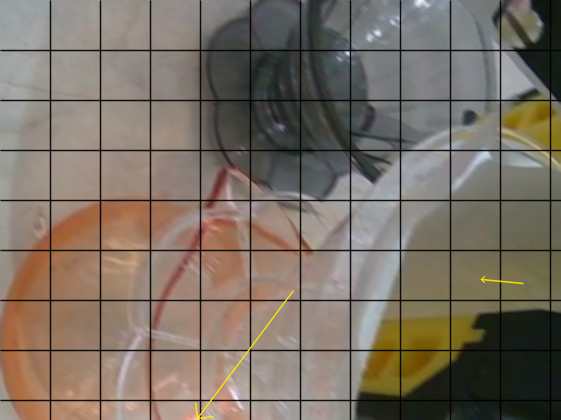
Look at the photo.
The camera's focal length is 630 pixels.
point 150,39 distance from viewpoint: 265 millimeters
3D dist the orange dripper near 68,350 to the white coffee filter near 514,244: 166 millimeters
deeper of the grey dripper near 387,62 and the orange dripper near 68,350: the grey dripper
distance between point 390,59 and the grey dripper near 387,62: 2 millimeters
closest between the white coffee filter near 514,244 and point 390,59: the white coffee filter near 514,244
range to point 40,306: 221 millimeters
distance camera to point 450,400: 106 millimeters
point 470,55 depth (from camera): 276 millimeters
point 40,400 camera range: 219 millimeters
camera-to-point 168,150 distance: 265 millimeters
